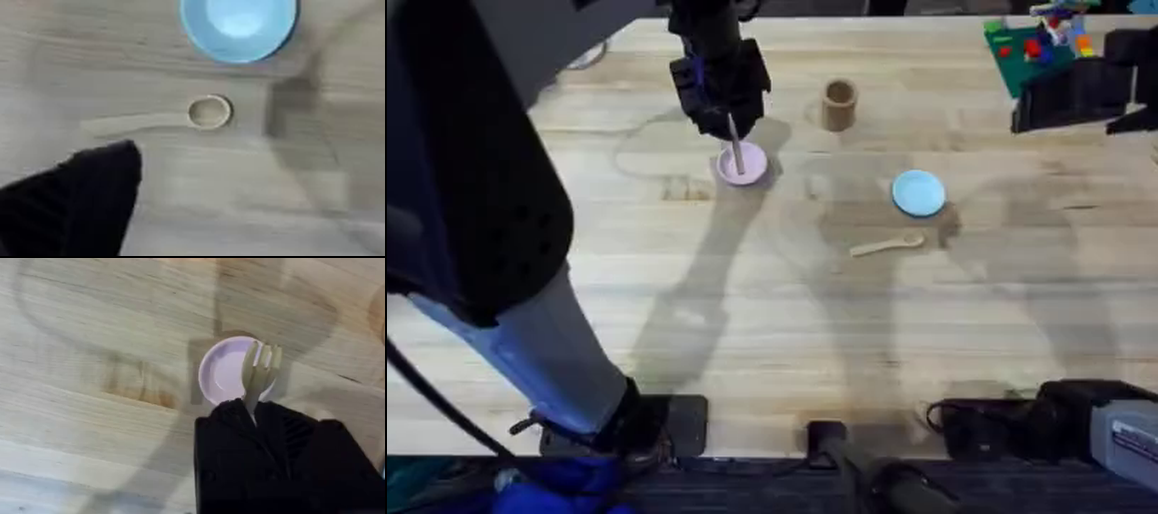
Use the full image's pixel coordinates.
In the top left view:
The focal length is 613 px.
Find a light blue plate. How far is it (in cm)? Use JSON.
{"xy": [237, 2], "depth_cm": 41.6}
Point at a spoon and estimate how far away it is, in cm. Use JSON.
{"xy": [153, 119], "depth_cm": 43.7}
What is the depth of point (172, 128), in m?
0.437
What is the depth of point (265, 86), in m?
0.425
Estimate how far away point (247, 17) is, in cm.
41.7
